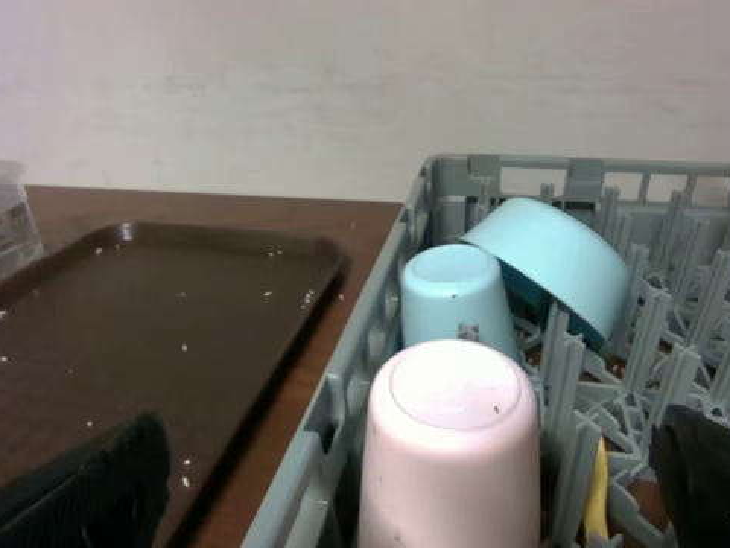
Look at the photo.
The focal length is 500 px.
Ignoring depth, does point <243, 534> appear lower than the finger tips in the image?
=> Yes.
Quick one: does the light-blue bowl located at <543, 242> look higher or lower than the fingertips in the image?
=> Higher.
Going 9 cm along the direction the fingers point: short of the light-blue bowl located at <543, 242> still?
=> Yes.
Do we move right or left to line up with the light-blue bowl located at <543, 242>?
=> Right.
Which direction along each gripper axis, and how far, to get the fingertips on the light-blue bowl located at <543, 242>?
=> Right 8.3 cm, down 3.4 cm, forward 20.1 cm.
